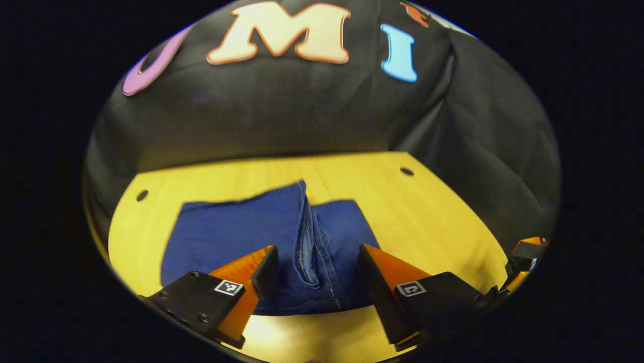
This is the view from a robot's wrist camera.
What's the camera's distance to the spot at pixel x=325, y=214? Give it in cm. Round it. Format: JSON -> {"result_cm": 29}
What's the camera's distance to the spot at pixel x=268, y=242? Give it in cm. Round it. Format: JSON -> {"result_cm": 23}
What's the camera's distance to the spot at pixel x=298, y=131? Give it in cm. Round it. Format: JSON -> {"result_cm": 41}
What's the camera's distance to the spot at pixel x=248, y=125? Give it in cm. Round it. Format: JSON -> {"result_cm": 35}
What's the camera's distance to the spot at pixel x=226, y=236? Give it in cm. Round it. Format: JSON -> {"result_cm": 22}
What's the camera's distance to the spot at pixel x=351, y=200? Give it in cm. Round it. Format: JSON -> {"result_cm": 33}
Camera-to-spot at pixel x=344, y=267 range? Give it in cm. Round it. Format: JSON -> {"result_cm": 20}
